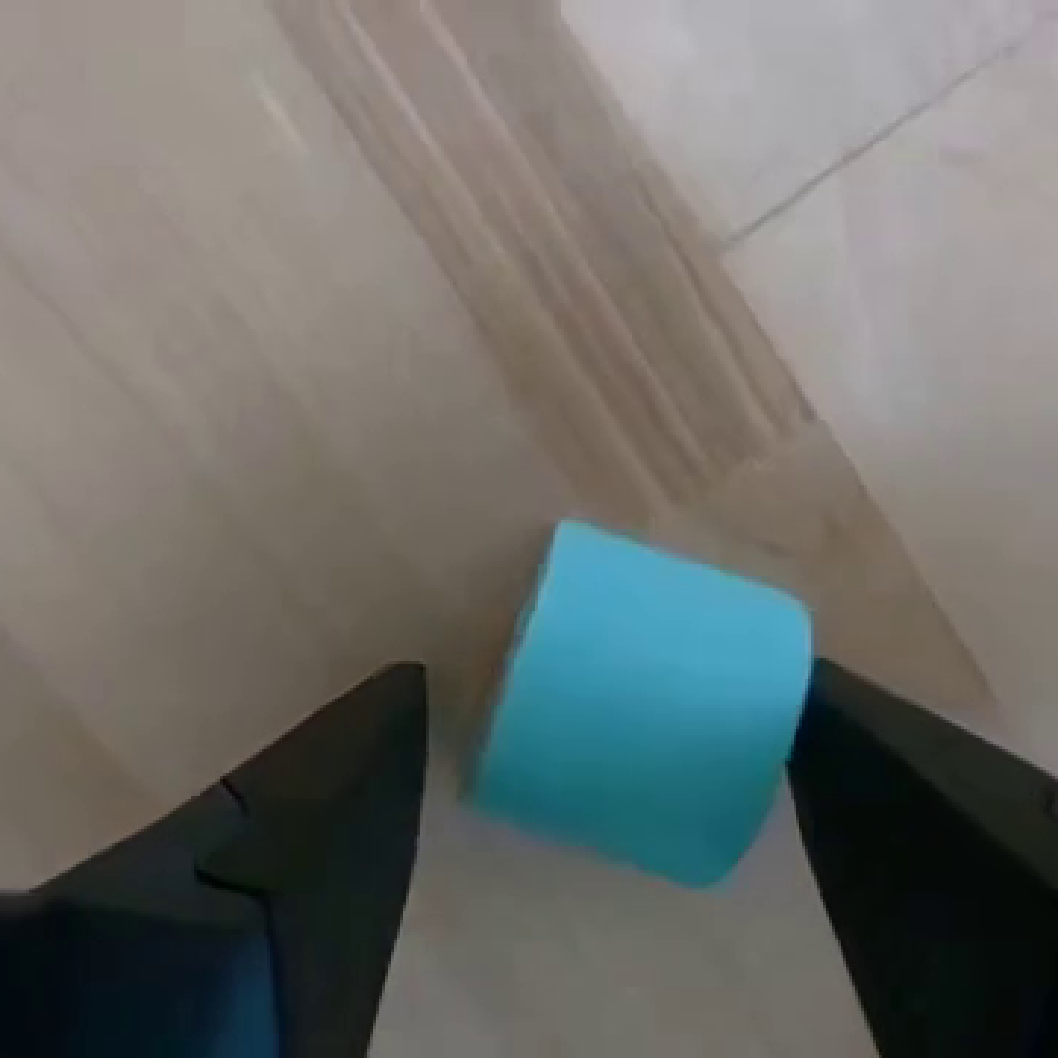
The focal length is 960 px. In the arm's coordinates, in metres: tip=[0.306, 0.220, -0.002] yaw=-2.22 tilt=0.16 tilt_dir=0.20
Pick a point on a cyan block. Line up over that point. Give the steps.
Cyan block: at (639, 706)
Spot straight below the gripper: (609, 698)
Gap right in the picture ≈ 0.002 m
Gap up in the picture ≈ 0.007 m
Picture right, in the arm's axes = (cos(yaw), sin(yaw)) = (cos(-2.22), sin(-2.22)) = (-0.605, -0.797)
Picture up, in the arm's axes = (-sin(yaw), cos(yaw)) = (0.797, -0.605)
Move = gap right × picture right + gap up × picture up = 0.002 × (-0.605, -0.797) + 0.007 × (0.797, -0.605) = (0.004, -0.006) m
New position = tip + move = (0.306, 0.220) + (0.004, -0.006) = (0.310, 0.214) m
Length of the move = √(0.004² + (-0.006)²) = 0.007 m
Lined up to begin with (within 0.02 m)? 0.007 < 0.02, so yes
